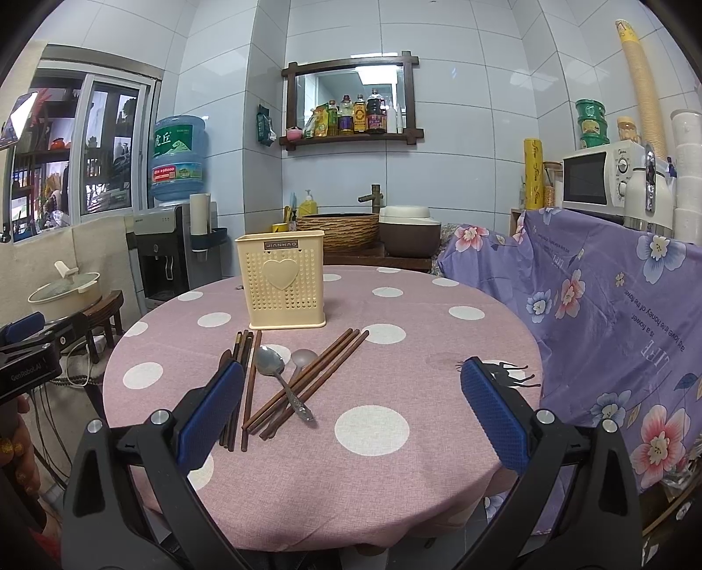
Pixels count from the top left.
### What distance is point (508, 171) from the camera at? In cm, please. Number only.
119.2

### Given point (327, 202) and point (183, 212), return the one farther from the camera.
point (327, 202)

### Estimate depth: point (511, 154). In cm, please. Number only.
115.8

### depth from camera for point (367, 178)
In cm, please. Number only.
135.8

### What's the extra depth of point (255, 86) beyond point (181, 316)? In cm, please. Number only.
52.3

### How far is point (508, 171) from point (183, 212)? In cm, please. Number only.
158.4

